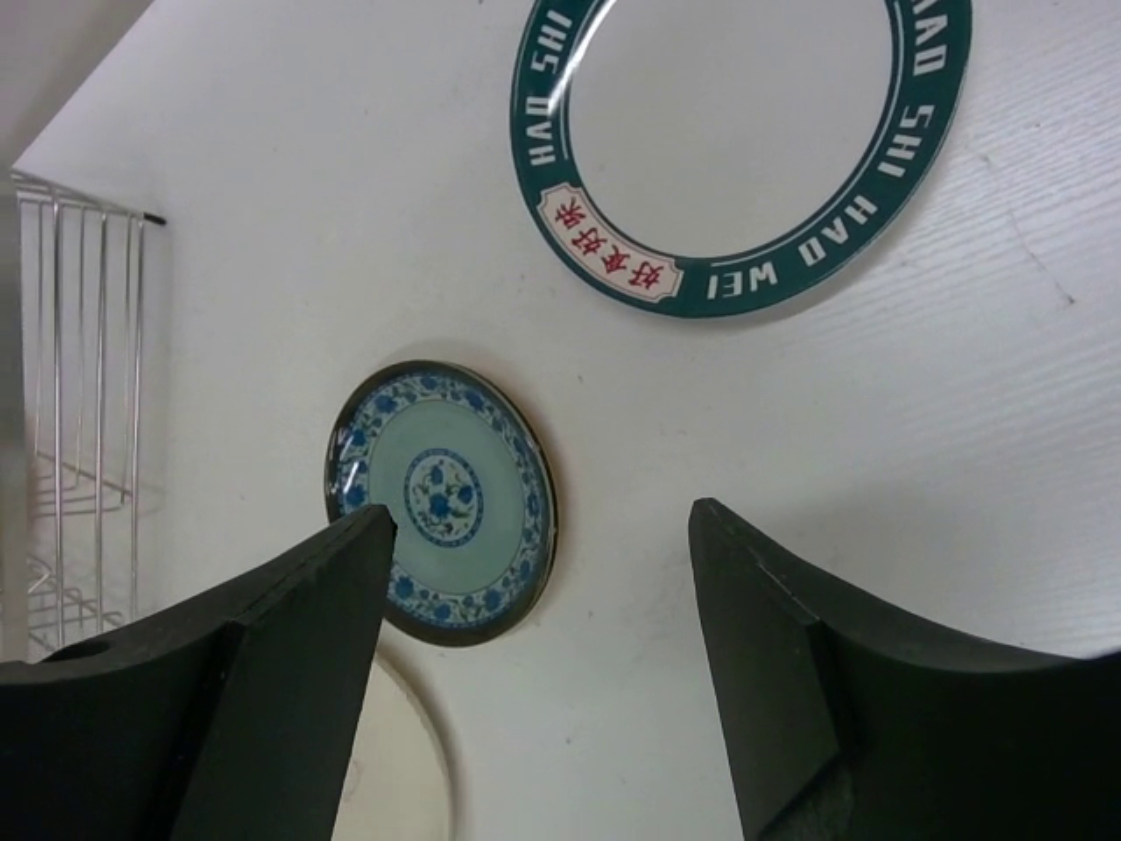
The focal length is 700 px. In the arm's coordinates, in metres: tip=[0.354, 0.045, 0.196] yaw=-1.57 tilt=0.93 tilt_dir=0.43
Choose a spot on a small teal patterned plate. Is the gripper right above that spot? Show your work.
Small teal patterned plate: at (430, 442)
Going straight down, the gripper lands at: (749, 449)
Gap right in the image ≈ -0.166 m
Gap up in the image ≈ -0.001 m
Image right, in the arm's axes = (cos(yaw), sin(yaw)) = (cos(-1.57), sin(-1.57)) = (0.001, -1.000)
Image up, in the arm's axes = (-sin(yaw), cos(yaw)) = (1.000, 0.001)
Move = gap right × image right + gap up × image up = -0.166 × (0.001, -1.000) + (-0.001) × (1.000, 0.001) = (-0.001, 0.166) m
Target = tip + move = (0.354, 0.045) + (-0.001, 0.166) = (0.353, 0.211) m
Distance to move = √((-0.001)² + 0.166²) = 0.166 m
Lined up (within 0.02 m)? 0.166 ≥ 0.02, so no
